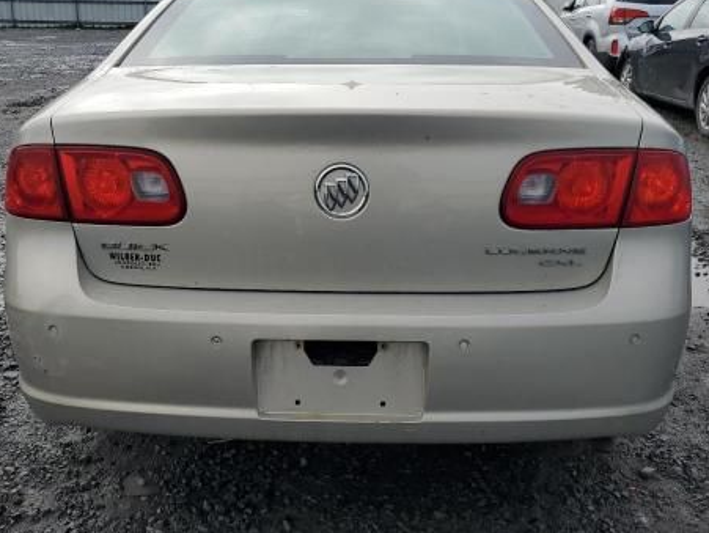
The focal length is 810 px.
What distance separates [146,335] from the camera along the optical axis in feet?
6.22

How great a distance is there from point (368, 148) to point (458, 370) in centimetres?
55

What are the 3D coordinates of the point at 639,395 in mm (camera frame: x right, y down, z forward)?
(689, 311, 1974)

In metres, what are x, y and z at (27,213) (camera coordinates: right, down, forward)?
(-0.81, -0.13, 1.99)

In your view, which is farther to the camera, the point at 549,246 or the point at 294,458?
the point at 294,458

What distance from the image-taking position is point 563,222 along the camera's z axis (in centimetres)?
189

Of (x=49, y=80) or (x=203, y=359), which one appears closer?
(x=203, y=359)

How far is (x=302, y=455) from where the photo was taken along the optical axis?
2.61 metres

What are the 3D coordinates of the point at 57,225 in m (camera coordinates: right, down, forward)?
(-0.73, -0.10, 1.96)

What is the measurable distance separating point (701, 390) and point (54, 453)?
2329 millimetres

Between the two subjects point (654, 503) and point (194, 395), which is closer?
point (194, 395)

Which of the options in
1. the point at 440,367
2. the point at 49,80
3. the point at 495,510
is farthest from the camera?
the point at 49,80

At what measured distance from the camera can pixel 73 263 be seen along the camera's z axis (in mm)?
1950

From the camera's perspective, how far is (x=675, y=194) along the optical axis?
1.97m

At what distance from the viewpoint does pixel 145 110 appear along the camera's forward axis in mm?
1893

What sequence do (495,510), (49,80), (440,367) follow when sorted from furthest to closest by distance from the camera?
1. (49,80)
2. (495,510)
3. (440,367)

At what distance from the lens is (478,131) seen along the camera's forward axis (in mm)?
1848

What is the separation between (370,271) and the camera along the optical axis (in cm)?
188

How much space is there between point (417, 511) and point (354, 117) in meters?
1.18

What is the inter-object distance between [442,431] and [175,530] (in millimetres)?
844

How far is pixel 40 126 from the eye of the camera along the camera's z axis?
1.95 meters

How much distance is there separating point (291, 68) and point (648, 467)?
1.66 meters

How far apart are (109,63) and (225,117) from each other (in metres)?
0.85
